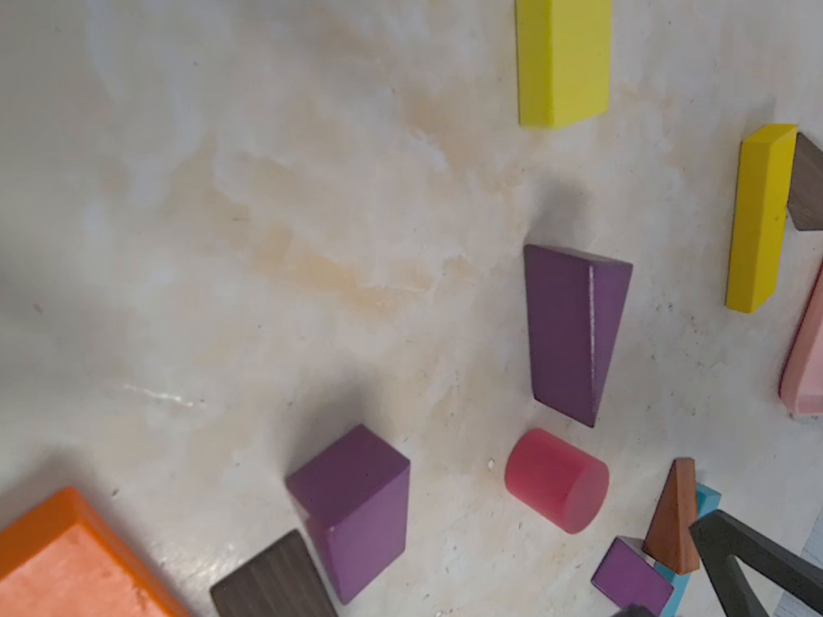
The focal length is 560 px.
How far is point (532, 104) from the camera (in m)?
0.174
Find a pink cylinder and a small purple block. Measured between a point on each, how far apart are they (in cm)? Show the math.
Pink cylinder: at (555, 477), depth ≈ 21.3 cm
Small purple block: at (351, 484), depth ≈ 15.6 cm
Difference across the image ≈ 7.4 cm
Depth difference = 21.3 − 15.6 = 5.7 cm
Straight-line distance = √(difference across the image² + depth difference²) = √(7.4² + 5.7²) = 9.3 cm
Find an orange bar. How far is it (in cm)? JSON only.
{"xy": [53, 587], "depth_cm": 11.8}
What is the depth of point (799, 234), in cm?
36.4
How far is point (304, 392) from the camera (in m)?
0.159
